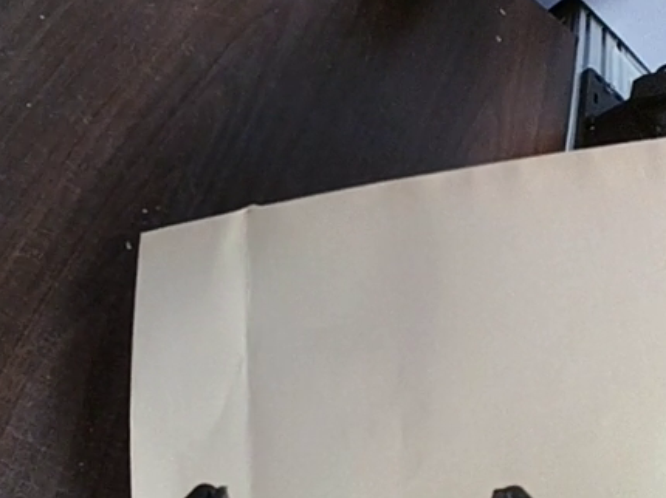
Estimate the distance between the camera and the spot at [84, 288]. I need it in cm. Digits only. -> 25.0
For this image, determine the depth of the spot at [106, 365]. I need it in cm. Digits only. -> 24.5
Quick one: depth of the spot at [595, 48]? I need it in cm. Digits only. -> 53.5
Quick one: the spot at [0, 480] or the spot at [589, 116], which is farther out from the camera? -> spot at [589, 116]
From the camera, how far is the spot at [473, 161]? I need it in cm. Digits only. -> 38.8
camera to the spot at [665, 10] distance pls
I need it in cm. Digits only. -> 50.5
